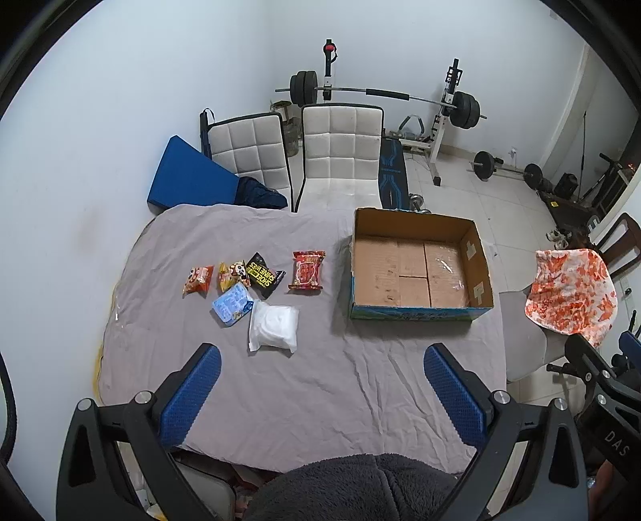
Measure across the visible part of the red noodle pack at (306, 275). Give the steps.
Real size ~ 10.5 cm
Opposite edges: (305, 290), (309, 250)
Size in the image = sqrt((309 - 305)**2 + (290 - 250)**2) = 40 px
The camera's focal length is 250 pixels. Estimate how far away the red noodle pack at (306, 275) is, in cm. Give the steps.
Depth = focal length * real size / size in the image = 250 * 10.5 / 40 = 65.6 cm
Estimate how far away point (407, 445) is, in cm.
40.7
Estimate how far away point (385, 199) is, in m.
1.592
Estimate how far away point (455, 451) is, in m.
0.385
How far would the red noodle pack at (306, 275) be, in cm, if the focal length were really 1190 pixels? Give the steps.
Depth = focal length * real size / size in the image = 1190 * 10.5 / 40 = 312.4 cm
